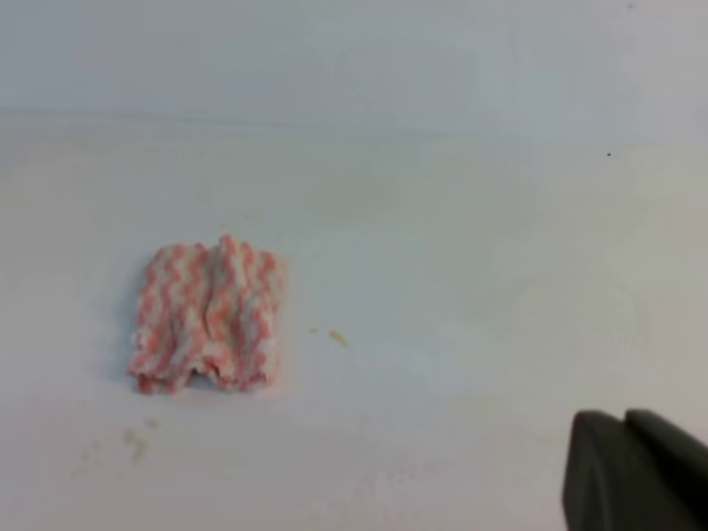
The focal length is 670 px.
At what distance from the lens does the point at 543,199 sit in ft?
1.661

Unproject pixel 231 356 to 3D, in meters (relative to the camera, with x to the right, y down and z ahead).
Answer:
(-0.054, 0.035, 0.331)

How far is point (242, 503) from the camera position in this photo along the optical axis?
279 millimetres

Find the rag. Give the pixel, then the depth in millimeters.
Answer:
(208, 315), 352 millimeters

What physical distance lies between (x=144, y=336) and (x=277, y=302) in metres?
0.071

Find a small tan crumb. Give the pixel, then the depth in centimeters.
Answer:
[335,336], 36.5 centimeters

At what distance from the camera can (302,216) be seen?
1.503ft

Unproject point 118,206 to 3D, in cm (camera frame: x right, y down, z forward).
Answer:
(-14.6, -5.2, 44.4)

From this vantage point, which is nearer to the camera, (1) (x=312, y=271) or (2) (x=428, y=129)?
(1) (x=312, y=271)

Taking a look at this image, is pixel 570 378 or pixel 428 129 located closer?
pixel 570 378

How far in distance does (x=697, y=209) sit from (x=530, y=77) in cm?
16.5

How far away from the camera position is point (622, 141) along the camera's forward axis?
1.915 feet

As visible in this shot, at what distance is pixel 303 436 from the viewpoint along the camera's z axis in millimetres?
310

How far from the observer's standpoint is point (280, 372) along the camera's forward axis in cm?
34.0

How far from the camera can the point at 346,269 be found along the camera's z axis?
1.362 feet

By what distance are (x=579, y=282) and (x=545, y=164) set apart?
0.501 feet

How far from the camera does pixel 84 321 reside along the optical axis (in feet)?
1.164

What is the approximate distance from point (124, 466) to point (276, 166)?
277mm
